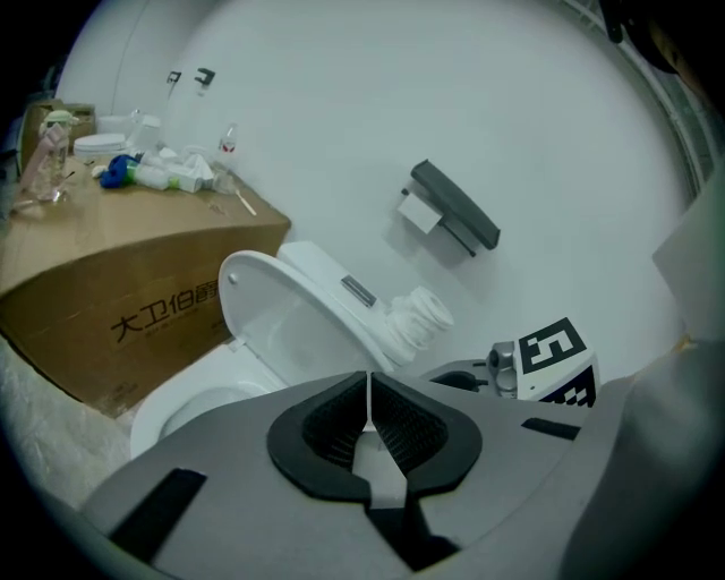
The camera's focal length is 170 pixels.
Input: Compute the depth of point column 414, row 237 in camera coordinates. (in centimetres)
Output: 49.7
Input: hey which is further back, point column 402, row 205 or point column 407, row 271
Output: point column 407, row 271
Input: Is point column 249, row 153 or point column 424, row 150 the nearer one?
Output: point column 424, row 150
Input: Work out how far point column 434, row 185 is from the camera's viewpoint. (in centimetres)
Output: 36.0
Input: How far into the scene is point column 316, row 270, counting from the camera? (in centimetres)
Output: 33.0
